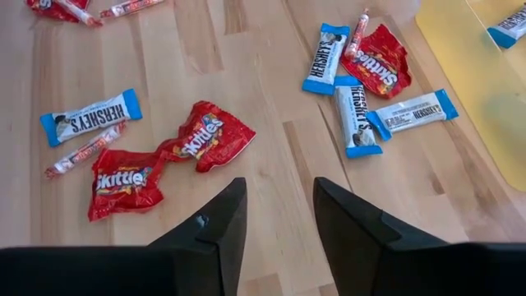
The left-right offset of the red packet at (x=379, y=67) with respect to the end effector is 12.1 centimeters to the right.
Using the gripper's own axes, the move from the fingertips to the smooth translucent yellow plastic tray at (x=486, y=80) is 20.4 centimeters to the right, 2.5 centimeters up and 16.3 centimeters forward.
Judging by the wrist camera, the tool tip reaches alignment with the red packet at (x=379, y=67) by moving up.
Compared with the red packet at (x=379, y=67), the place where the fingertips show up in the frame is lower.
